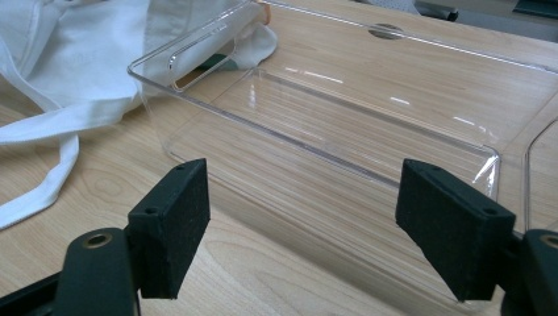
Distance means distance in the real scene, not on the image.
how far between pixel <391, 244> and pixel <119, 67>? They're about 11.6 in apart.
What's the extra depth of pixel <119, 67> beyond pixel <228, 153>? It's 1.7 in farther away.
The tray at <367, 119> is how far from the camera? Its depth is about 10.9 in.
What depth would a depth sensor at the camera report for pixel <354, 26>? The depth is 16.2 in.
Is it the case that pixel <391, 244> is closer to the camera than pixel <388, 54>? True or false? True
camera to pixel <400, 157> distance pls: Somewhere near 9.6 in.
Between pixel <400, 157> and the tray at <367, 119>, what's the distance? About 2.1 in.
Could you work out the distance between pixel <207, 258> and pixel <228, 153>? Best guess: 3.6 in.
